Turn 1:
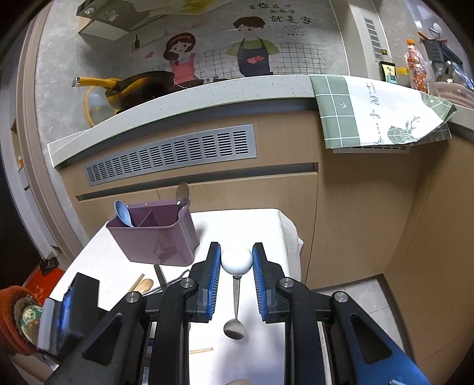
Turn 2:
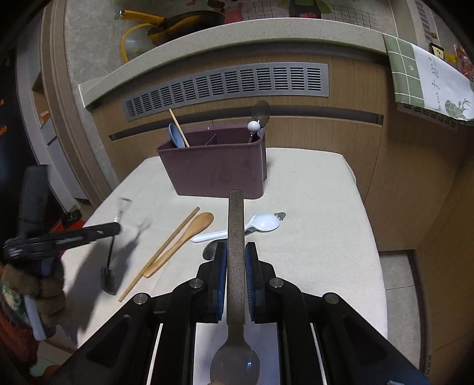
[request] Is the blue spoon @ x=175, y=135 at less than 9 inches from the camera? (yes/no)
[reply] no
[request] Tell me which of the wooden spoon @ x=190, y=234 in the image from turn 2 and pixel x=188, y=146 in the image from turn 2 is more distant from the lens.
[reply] Pixel x=188, y=146 in the image from turn 2, I'd say.
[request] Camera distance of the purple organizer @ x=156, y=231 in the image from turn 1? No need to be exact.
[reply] It's 12 inches away.
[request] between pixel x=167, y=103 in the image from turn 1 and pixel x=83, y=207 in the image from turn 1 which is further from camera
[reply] Looks like pixel x=83, y=207 in the image from turn 1.
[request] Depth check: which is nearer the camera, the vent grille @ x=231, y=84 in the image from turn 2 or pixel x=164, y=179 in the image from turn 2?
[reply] The vent grille @ x=231, y=84 in the image from turn 2 is the nearer one.
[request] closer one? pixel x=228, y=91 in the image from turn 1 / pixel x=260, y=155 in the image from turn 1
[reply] Closer: pixel x=228, y=91 in the image from turn 1
